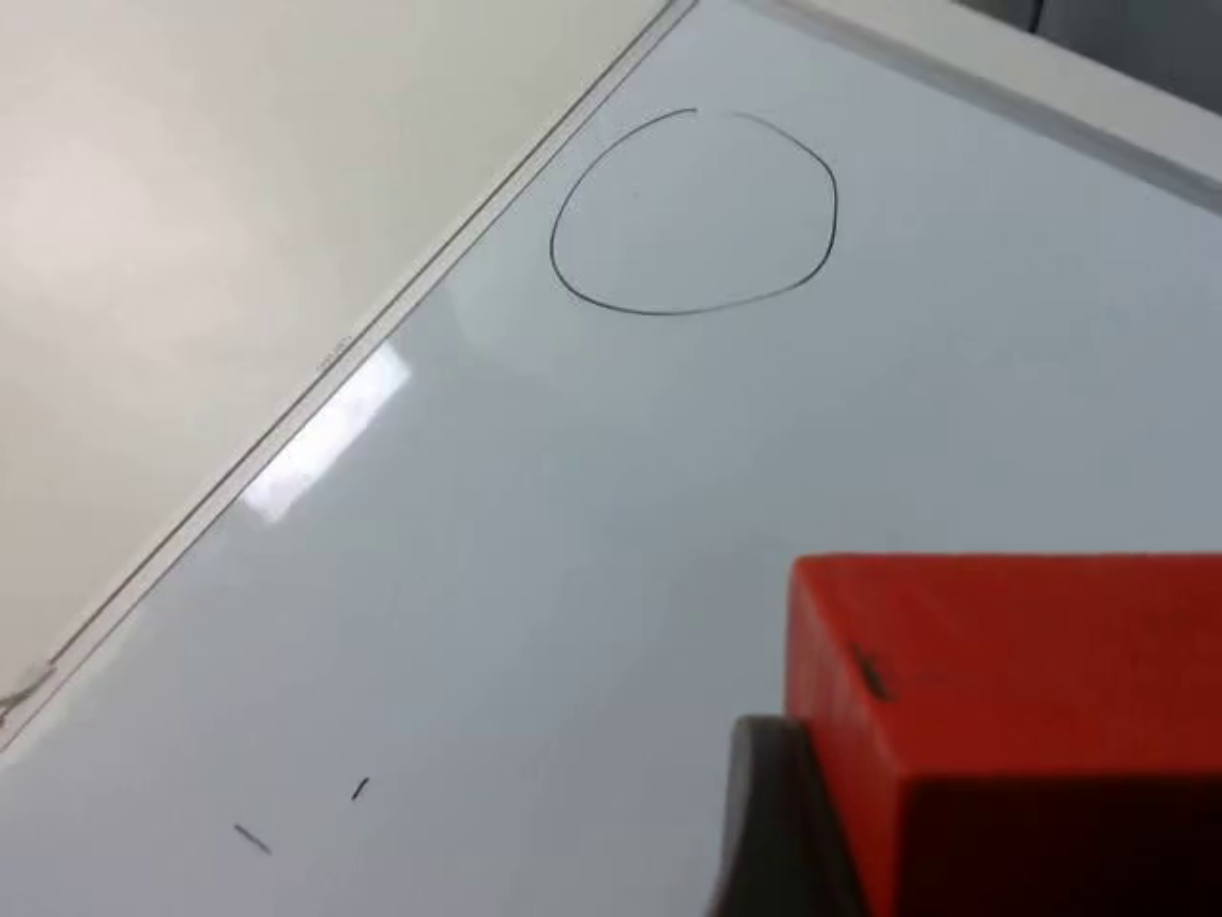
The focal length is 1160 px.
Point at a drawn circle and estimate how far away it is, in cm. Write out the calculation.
Location: (695, 211)
Endpoints: (560, 212), (837, 212)
Apparent span = 837 - 560 = 277 px
Physical span ≈ 12.9 cm
Depth = focal length × physical span / apparent span = 1160 × 12.9 / 277 = 54.0 cm
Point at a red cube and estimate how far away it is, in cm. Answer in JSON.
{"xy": [1024, 736], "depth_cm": 8.2}
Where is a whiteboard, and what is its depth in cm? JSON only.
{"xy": [573, 535], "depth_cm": 47.4}
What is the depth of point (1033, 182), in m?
0.537
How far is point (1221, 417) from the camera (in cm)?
47.8
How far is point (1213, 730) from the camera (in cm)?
8.3
